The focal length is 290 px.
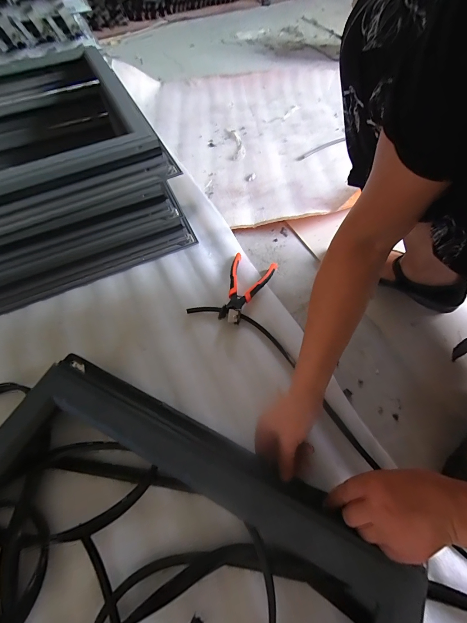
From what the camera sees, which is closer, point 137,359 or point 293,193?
point 137,359

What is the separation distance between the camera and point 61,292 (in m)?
0.628

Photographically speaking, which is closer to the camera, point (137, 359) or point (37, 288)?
point (137, 359)

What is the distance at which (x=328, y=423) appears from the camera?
47.8cm

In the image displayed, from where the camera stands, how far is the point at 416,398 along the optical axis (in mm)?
479

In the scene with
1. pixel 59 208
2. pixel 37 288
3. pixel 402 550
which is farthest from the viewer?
pixel 37 288

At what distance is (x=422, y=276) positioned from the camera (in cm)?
49.3

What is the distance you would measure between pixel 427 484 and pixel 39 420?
49.1 cm

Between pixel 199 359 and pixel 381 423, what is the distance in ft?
1.035

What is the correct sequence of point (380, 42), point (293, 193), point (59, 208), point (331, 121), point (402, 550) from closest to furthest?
point (380, 42)
point (402, 550)
point (59, 208)
point (293, 193)
point (331, 121)

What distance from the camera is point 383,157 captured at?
0.265 meters

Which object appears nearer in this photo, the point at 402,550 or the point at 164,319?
the point at 402,550

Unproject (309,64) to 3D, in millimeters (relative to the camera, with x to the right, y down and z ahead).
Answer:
(312, -1019, 1084)

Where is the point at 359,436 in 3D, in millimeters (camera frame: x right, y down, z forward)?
(199, 193, 461)

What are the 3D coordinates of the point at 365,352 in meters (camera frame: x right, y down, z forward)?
(0.238, 0.071, 0.515)

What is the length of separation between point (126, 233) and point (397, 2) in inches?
20.98

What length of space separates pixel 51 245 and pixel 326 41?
1545mm

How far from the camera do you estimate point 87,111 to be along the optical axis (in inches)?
32.04

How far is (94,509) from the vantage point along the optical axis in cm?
42.6

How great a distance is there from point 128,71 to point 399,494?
1373mm

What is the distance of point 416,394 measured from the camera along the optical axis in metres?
0.482

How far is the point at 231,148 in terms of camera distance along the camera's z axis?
2.773 ft

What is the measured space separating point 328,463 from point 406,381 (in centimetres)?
19.4
